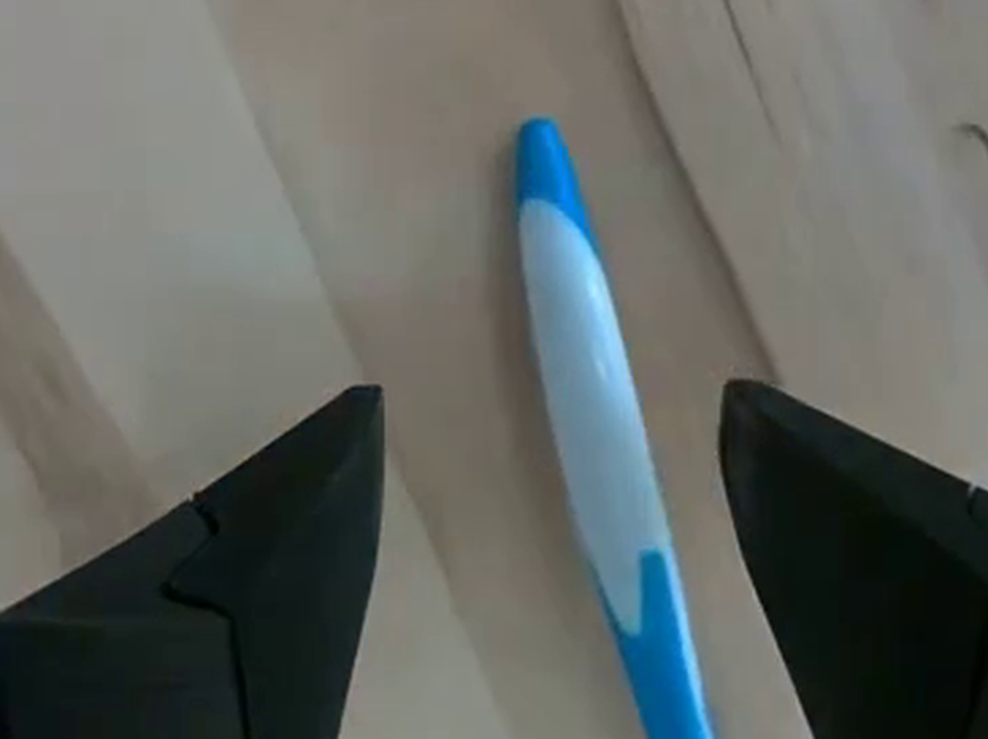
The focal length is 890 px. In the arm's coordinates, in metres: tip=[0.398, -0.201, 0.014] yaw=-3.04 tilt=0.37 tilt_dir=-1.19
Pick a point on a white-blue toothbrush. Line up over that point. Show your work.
White-blue toothbrush: pixel (596, 434)
Where the gripper would land: (573, 414)
Offset right in the image ≈ 0.003 m
Offset up in the image ≈ -0.002 m
Image right, in the arm's axes = (cos(yaw), sin(yaw)) = (cos(-3.04), sin(-3.04)) = (-0.995, -0.101)
Image up, in the arm's axes = (-sin(yaw), cos(yaw)) = (0.101, -0.995)
Move = offset right × image right + offset up × image up = 0.003 × (-0.995, -0.101) + (-0.002) × (0.101, -0.995) = (-0.003, 0.002) m
Target = tip + move = (0.398, -0.201) + (-0.003, 0.002) = (0.395, -0.199) m
Distance to move = √((-0.003)² + 0.002²) = 0.004 m
Lined up already (within 0.02 m)? 0.004 < 0.02, so yes
